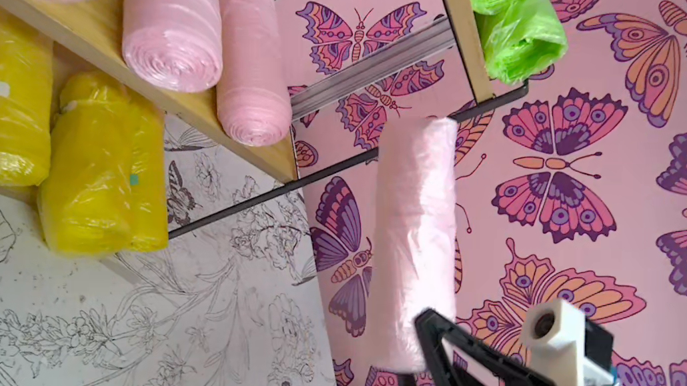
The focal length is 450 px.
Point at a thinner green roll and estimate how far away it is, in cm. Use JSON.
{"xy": [525, 42], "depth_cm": 30.9}
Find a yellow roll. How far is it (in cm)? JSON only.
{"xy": [5, 101], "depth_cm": 31.0}
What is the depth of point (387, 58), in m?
0.87
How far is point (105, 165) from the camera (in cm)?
34.9
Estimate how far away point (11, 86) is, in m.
0.32
